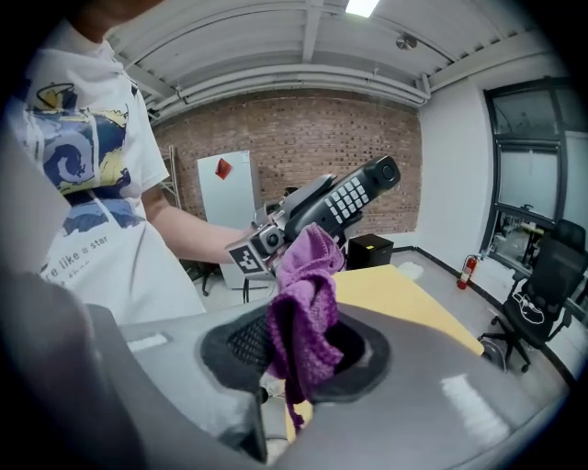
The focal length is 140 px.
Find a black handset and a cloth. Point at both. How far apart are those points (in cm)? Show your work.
Black handset: pixel (350, 195), depth ≈ 17.2 cm
Cloth: pixel (303, 310), depth ≈ 6.5 cm
Gap in the image plane ≈ 11.0 cm
Depth gap = 17.2 - 6.5 = 10.7 cm
Distance = √(gap in the image plane² + depth gap²) = √(11.0² + 10.7²) = 15.3 cm
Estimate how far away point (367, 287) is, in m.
0.565
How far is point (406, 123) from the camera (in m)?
1.541
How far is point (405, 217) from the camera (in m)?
2.053
